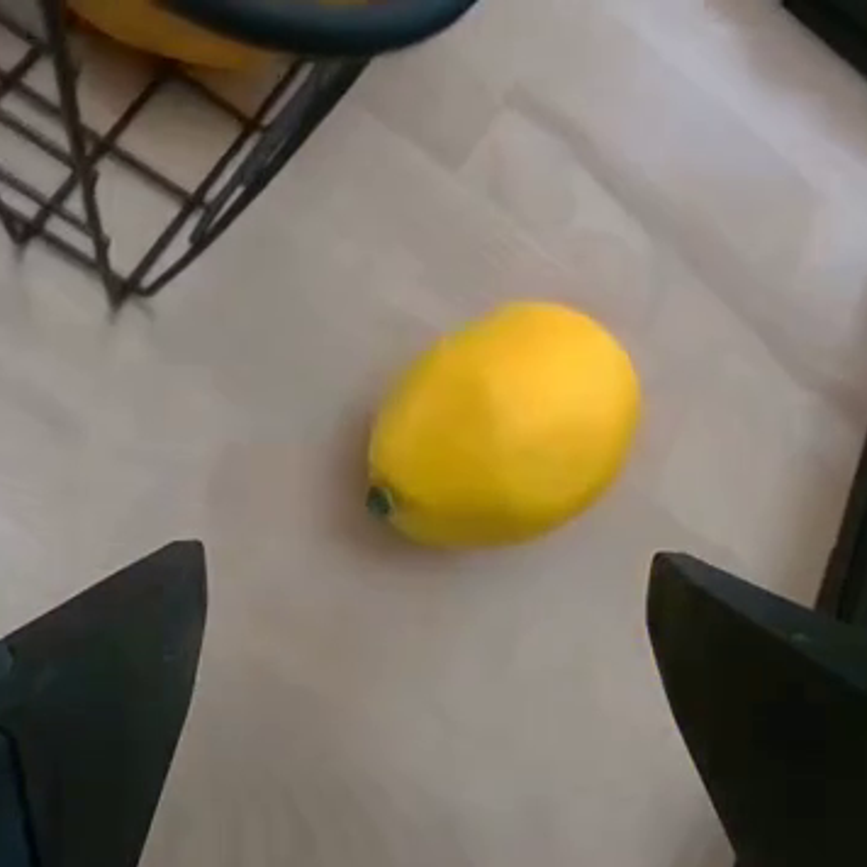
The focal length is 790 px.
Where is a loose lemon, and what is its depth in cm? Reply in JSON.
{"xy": [505, 424], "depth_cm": 15.4}
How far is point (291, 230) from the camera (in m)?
0.201
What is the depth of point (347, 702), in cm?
17.7
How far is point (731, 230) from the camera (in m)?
0.252
